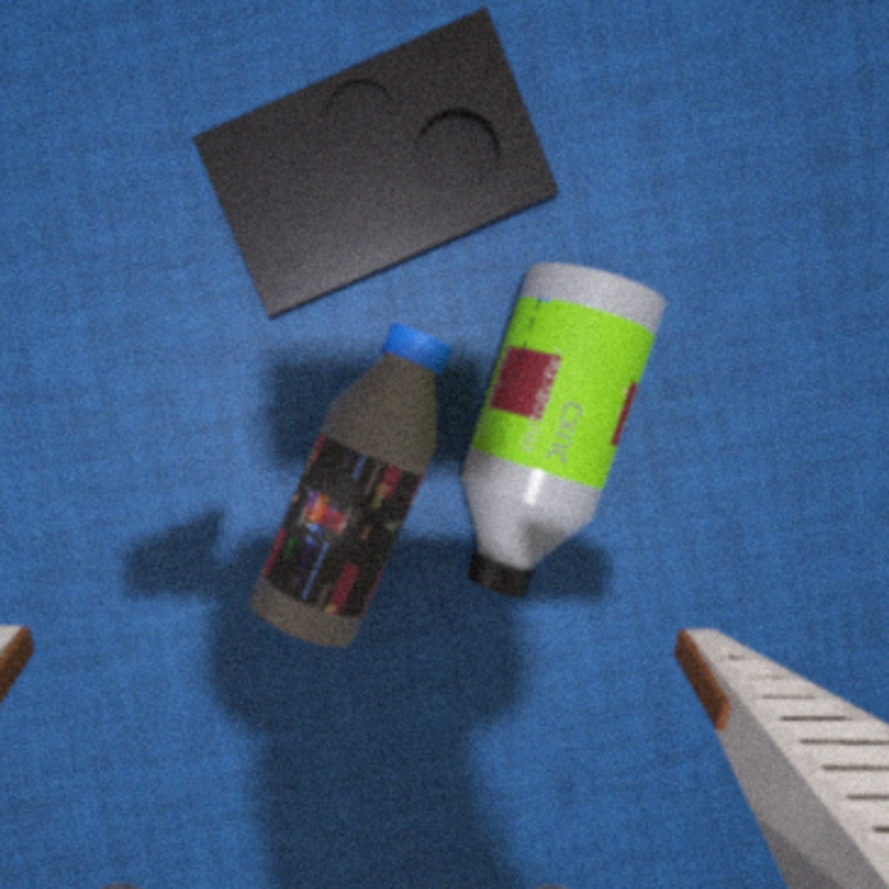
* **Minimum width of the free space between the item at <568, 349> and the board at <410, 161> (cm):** 3.0
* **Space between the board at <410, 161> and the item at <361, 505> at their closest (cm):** 2.9
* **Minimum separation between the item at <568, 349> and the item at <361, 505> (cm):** 1.5
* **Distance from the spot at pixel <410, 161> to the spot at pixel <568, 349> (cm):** 12.1
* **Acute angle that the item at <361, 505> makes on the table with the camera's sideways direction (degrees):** 67
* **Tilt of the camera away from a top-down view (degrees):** 5
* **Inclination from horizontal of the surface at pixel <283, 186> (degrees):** 0
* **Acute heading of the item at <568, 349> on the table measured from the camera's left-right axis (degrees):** 72
